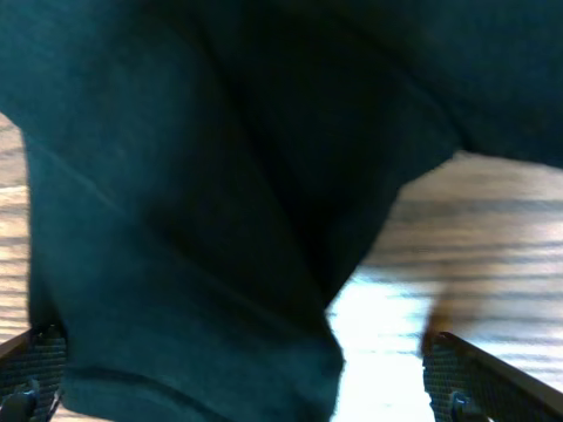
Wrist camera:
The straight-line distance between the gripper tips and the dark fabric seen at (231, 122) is 0.055 meters.
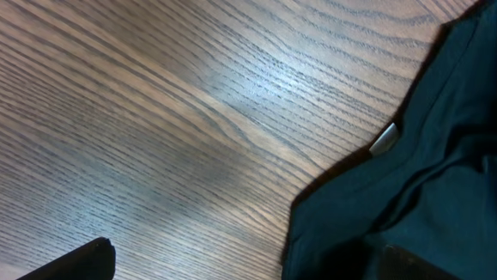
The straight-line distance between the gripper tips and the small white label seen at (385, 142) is 0.155 meters.
